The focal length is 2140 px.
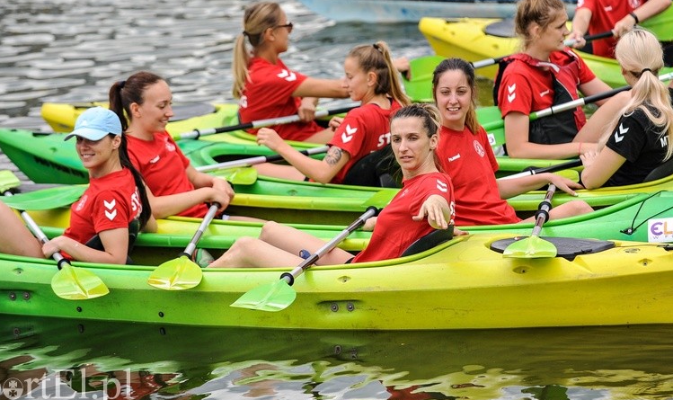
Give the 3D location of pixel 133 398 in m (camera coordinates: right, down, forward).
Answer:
(-0.97, 0.95, 10.28)

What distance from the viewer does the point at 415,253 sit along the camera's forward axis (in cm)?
1098

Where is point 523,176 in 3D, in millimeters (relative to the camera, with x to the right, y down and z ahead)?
(1081, -135, 12388)

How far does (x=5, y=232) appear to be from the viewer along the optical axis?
12.4m

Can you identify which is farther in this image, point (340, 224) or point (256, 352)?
point (340, 224)

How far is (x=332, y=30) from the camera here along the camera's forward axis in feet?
93.3

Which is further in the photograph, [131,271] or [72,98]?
[72,98]

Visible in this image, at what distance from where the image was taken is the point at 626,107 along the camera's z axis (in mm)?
11519

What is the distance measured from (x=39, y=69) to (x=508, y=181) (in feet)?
46.1

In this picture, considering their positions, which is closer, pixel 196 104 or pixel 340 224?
pixel 340 224

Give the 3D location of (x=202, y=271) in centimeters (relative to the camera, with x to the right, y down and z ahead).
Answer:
(-72, 38, 1155)

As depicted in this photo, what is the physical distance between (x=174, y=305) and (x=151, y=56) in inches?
600

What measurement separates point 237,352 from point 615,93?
4575 millimetres

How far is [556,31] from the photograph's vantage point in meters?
13.7

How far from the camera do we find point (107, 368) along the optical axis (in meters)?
11.1

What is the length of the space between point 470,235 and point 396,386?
1.31 metres

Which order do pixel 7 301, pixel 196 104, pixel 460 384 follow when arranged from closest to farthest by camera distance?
pixel 460 384 → pixel 7 301 → pixel 196 104

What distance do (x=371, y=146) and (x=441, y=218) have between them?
11.0ft

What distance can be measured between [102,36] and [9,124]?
23.3ft

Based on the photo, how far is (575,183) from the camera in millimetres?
12653

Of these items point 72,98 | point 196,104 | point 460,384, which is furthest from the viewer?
point 72,98

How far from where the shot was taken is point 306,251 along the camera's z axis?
11548 millimetres

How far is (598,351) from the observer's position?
1051 cm
